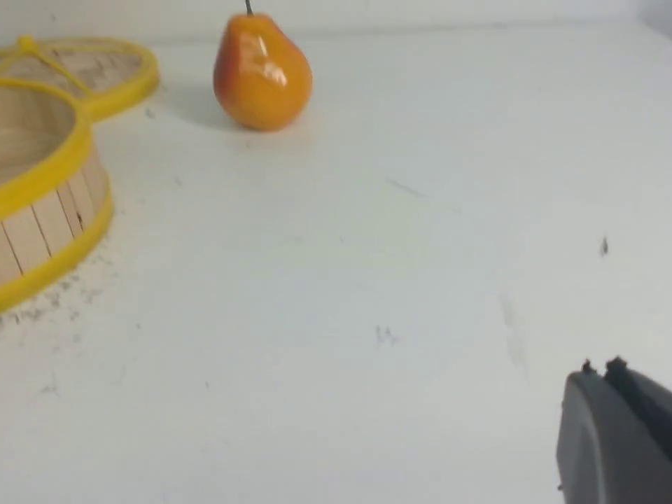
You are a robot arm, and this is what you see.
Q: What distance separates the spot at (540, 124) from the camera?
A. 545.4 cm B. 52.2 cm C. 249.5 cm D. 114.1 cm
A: B. 52.2 cm
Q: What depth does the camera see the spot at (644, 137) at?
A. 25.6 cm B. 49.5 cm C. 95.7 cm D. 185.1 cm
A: B. 49.5 cm
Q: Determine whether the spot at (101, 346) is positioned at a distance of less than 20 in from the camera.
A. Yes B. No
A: A. Yes
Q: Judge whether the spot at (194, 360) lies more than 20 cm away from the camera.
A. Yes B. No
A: A. Yes
